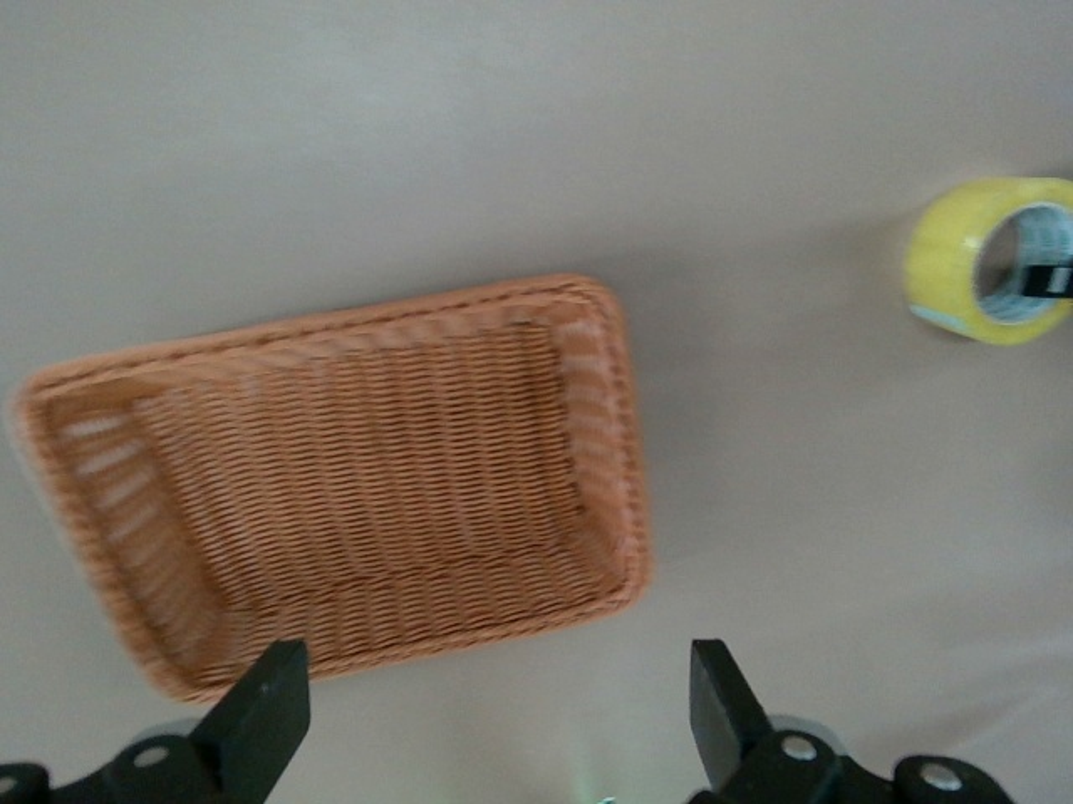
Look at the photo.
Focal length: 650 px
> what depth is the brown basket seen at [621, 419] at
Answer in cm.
Somewhere near 40.8 centimeters.
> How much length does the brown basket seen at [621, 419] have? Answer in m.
It's about 0.344 meters long.
